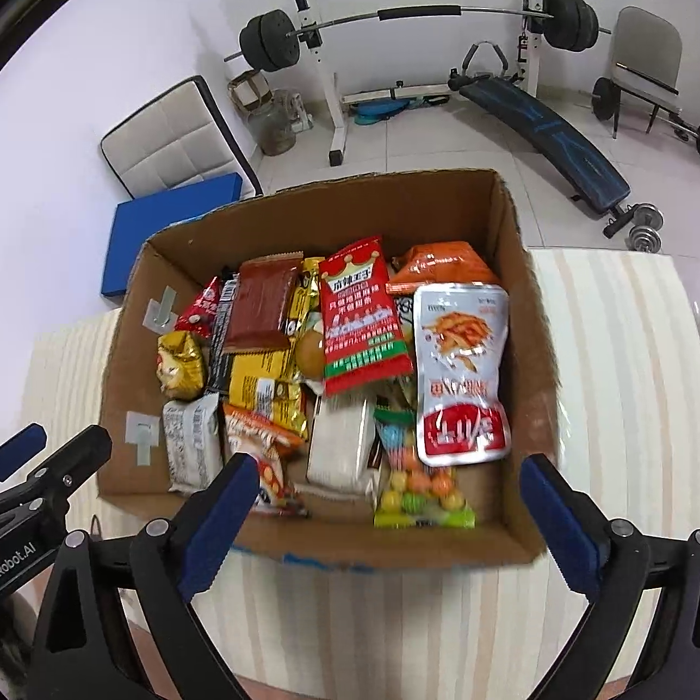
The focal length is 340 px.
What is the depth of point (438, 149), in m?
1.283
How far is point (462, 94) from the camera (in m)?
1.138
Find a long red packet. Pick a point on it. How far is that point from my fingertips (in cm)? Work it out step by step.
Where the fingertips would meet: pixel (390, 454), depth ≈ 12.9 cm
Long red packet: pixel (364, 345), depth ≈ 21.6 cm
Ahead = object depth - fingertip depth = 21.6 - 12.9 = 8.7 cm
Right of the fingertips ≈ -1.6 cm
Down from the fingertips ≈ -4.7 cm
Straight-line distance = √(ahead² + right² + down²) = √(8.7² + (-1.6)² + (-4.7)²) = 10.0 cm
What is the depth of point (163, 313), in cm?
27.9
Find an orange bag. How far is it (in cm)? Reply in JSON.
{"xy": [452, 261], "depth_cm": 22.5}
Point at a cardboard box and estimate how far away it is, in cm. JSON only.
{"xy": [449, 205], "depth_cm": 22.9}
